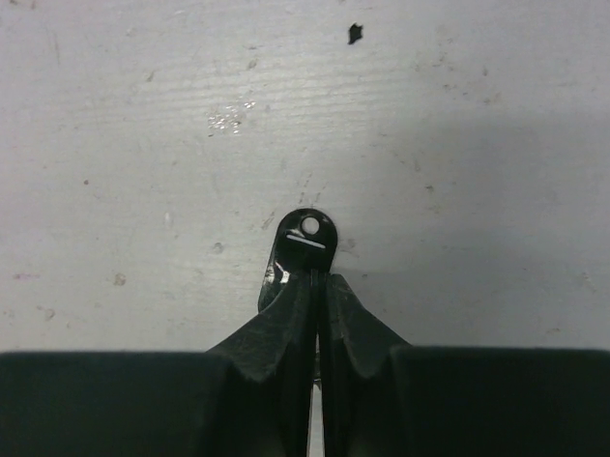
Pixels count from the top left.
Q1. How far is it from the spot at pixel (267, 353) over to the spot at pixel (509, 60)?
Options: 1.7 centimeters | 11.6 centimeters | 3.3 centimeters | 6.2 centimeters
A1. 11.6 centimeters

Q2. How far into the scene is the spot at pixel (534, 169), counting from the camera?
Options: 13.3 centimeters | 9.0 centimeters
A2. 13.3 centimeters

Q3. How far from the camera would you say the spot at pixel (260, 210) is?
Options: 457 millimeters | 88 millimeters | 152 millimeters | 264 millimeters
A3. 152 millimeters

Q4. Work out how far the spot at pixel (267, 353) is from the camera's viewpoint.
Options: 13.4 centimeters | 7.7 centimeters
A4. 7.7 centimeters

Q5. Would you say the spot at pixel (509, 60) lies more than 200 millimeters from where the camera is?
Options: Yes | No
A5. No

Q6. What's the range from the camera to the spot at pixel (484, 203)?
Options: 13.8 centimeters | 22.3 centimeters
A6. 13.8 centimeters

